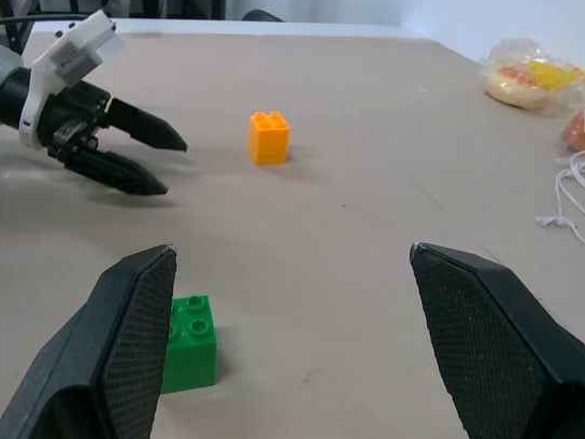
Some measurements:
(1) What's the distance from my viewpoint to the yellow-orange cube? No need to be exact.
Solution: 39 centimeters
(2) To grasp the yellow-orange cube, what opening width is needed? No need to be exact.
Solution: 4 centimeters
